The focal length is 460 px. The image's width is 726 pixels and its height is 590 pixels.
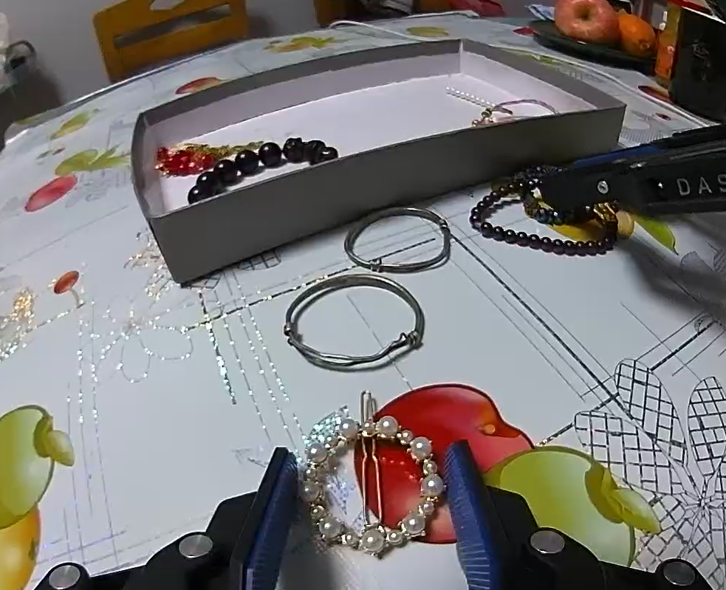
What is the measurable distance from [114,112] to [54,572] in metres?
0.526

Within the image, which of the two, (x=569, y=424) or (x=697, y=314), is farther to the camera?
(x=697, y=314)

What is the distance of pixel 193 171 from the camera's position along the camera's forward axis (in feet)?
0.906

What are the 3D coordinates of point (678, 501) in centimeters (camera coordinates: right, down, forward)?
(9.8, 6.1, 10.5)

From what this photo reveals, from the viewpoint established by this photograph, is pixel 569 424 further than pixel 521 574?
Yes

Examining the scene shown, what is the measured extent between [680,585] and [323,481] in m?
0.099

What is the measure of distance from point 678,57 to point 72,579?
58.1 cm

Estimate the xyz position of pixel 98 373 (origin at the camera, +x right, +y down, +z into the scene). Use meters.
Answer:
(-0.109, 0.029, 0.162)

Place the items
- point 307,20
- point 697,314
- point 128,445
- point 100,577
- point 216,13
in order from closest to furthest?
point 100,577, point 128,445, point 697,314, point 216,13, point 307,20

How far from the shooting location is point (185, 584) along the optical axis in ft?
0.199

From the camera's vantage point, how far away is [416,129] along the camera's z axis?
296 millimetres

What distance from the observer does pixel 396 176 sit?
0.698 feet

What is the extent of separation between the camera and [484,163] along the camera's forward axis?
0.755 ft

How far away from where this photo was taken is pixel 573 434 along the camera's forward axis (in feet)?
0.420

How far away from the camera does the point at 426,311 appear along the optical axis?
17.3 centimetres

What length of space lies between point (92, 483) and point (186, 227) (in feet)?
0.351

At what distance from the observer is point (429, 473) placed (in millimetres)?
122

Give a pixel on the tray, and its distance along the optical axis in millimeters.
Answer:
(374, 191), 212 millimeters

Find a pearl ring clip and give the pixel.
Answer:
[374, 542]
